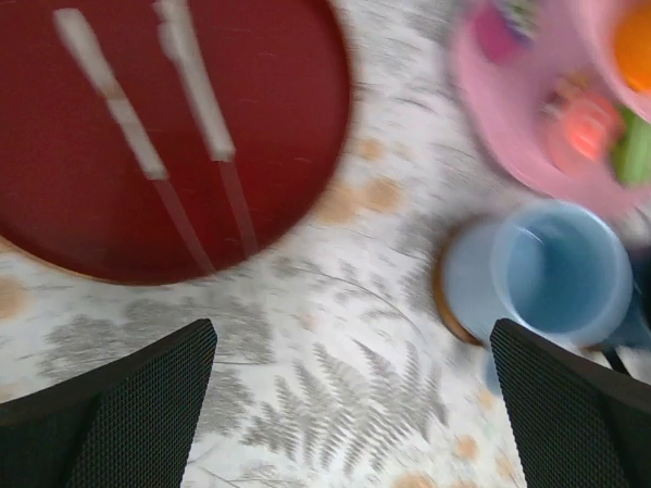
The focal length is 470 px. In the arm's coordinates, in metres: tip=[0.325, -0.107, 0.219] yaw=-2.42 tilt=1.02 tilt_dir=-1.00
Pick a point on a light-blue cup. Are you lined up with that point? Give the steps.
Light-blue cup: at (537, 266)
Spot straight below the gripper: (295, 326)
Offset right in the picture ≈ 0.191 m
Offset up in the picture ≈ 0.048 m
Picture right, in the arm's axes = (cos(yaw), sin(yaw)) = (cos(-2.42), sin(-2.42)) = (-0.751, -0.661)
Picture up, in the arm's axes = (-sin(yaw), cos(yaw)) = (0.661, -0.751)
Move = offset right × picture right + offset up × picture up = 0.191 × (-0.751, -0.661) + 0.048 × (0.661, -0.751) = (-0.112, -0.162) m
Target = tip + move = (0.325, -0.107) + (-0.112, -0.162) = (0.213, -0.269) m
Length of the move = √((-0.112)² + (-0.162)²) = 0.197 m
Lined up (within 0.02 m)? 0.197 ≥ 0.02, so no
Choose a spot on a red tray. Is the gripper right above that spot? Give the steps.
Red tray: at (25, 146)
Spot straight below the gripper: (295, 326)
Offset right in the picture ≈ -0.191 m
Offset up in the picture ≈ 0.125 m
Picture right, in the arm's axes = (cos(yaw), sin(yaw)) = (cos(-2.42), sin(-2.42)) = (-0.751, -0.661)
Picture up, in the arm's axes = (-sin(yaw), cos(yaw)) = (0.661, -0.751)
Move = offset right × picture right + offset up × picture up = -0.191 × (-0.751, -0.661) + 0.125 × (0.661, -0.751) = (0.226, 0.032) m
Target = tip + move = (0.325, -0.107) + (0.226, 0.032) = (0.551, -0.075) m
Length of the move = √(0.226² + 0.032²) = 0.228 m
Lined up (within 0.02 m)? 0.228 ≥ 0.02, so no
